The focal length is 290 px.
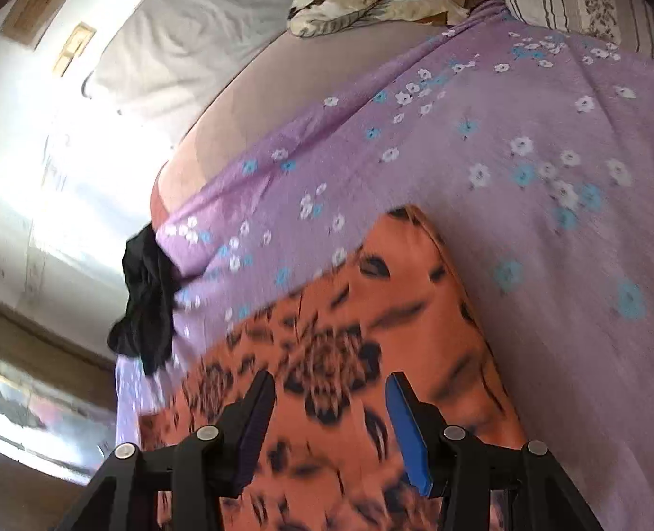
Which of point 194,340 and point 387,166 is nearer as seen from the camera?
point 387,166

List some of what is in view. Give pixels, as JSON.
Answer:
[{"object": "striped pillow", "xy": [572, 0]}]

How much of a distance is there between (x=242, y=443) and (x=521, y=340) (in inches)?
5.92

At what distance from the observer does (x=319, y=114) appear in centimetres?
41.1

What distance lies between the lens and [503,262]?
0.546 feet

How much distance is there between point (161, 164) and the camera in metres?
0.693

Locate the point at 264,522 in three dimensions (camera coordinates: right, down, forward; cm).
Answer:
(-4.4, 17.6, 13.9)

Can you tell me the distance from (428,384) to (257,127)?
1.502 feet

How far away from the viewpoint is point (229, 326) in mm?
366

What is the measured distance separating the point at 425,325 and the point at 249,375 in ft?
0.560

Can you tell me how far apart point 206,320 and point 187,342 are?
0.209 ft

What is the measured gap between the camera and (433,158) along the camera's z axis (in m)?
0.263

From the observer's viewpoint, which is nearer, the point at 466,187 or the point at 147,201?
the point at 466,187

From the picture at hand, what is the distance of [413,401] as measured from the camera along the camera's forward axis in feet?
0.285

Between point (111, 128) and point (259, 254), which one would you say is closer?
point (259, 254)

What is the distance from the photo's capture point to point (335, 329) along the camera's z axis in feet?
0.678

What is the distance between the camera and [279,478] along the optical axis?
0.154 meters

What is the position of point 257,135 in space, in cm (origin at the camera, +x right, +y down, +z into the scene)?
(-11.4, -22.0, 44.3)
